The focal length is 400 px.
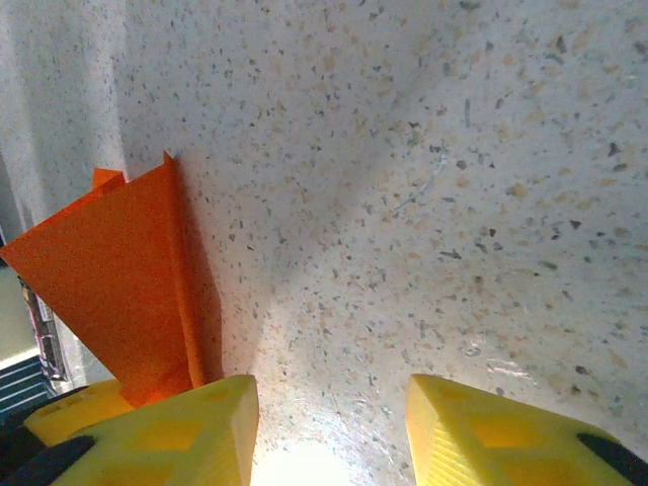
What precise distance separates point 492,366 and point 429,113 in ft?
0.21

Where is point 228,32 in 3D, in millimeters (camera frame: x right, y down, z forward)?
(-34, -74, 137)

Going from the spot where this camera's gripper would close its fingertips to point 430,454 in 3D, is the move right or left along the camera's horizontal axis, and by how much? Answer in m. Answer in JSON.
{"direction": "right", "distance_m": 0.018}

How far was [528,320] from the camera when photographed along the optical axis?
9.2cm

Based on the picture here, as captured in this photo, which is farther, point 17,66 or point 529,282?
point 17,66

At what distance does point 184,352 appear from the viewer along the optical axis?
225mm

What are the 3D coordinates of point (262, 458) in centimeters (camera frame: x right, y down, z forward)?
(-3.2, 10.8, 20.1)

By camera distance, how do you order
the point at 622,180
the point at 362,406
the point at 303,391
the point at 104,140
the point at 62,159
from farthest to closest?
1. the point at 62,159
2. the point at 104,140
3. the point at 303,391
4. the point at 362,406
5. the point at 622,180

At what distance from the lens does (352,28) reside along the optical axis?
104 mm

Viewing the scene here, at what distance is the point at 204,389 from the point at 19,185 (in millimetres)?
468

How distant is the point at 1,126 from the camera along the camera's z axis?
0.41 meters

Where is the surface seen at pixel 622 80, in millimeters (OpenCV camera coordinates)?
(53, -30, 70)

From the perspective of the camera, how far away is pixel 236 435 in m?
0.07

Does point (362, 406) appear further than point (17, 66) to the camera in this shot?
No

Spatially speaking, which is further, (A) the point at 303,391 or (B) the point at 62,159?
(B) the point at 62,159

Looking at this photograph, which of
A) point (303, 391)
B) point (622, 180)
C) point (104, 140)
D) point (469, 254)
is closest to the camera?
point (622, 180)

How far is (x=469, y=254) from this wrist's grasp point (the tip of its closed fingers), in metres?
0.05

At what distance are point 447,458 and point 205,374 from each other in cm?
18.4

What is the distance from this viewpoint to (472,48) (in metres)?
0.09

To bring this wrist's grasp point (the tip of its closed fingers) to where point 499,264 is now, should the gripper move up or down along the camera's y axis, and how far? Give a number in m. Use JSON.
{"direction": "up", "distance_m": 0.030}

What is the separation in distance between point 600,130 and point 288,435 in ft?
0.54

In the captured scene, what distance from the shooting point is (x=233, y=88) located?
0.466ft

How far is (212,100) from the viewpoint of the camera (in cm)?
15.3

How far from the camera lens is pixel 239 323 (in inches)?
7.17

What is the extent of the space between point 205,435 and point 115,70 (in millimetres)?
203

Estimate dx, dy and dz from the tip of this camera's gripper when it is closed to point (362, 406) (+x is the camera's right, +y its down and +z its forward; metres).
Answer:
(0.012, 0.022, 0.046)

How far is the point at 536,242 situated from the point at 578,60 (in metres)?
0.04
